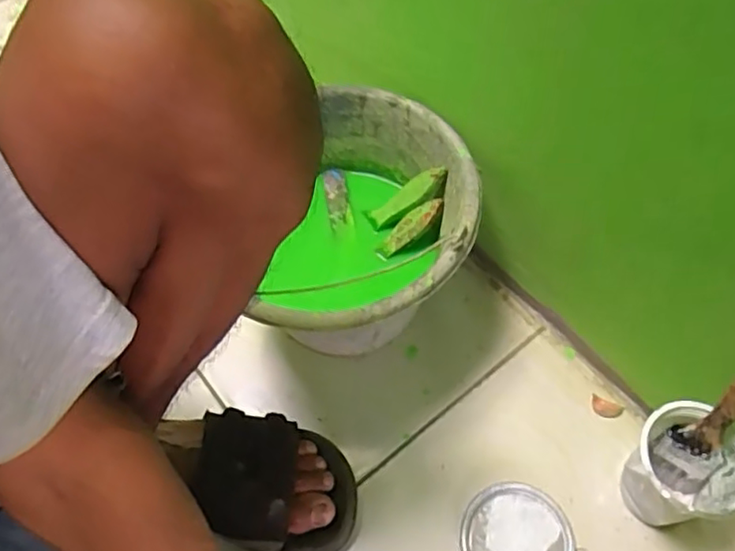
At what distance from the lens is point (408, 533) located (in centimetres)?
54.9

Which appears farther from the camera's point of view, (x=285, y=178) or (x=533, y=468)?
(x=533, y=468)

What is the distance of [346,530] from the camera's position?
54.0 centimetres

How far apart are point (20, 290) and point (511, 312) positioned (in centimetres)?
49.0

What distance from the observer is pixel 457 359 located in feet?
2.06

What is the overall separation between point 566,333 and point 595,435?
4.11 inches

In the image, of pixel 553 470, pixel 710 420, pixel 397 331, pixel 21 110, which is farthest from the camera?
pixel 397 331

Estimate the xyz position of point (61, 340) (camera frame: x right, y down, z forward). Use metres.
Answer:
(-0.129, 0.028, 0.270)

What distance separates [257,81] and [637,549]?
20.13 inches

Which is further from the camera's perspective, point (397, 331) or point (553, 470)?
point (397, 331)

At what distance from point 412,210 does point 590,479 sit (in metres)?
0.30

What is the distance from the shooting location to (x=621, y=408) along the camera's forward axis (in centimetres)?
58.5

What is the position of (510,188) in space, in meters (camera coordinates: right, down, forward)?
(0.135, -0.082, 0.585)

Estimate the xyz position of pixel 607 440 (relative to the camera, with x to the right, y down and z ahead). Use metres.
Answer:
(0.226, 0.155, 0.577)

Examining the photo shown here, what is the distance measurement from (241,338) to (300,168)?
38.3 cm

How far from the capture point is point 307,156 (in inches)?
10.33

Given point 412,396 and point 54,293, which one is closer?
point 54,293

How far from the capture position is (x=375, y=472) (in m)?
0.58

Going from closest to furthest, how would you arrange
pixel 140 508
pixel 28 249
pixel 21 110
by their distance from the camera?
pixel 21 110 → pixel 28 249 → pixel 140 508

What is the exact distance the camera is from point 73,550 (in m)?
0.32

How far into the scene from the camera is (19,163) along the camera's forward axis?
24.2 cm

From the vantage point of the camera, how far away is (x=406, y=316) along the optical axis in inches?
23.80

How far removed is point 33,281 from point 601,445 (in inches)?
19.65
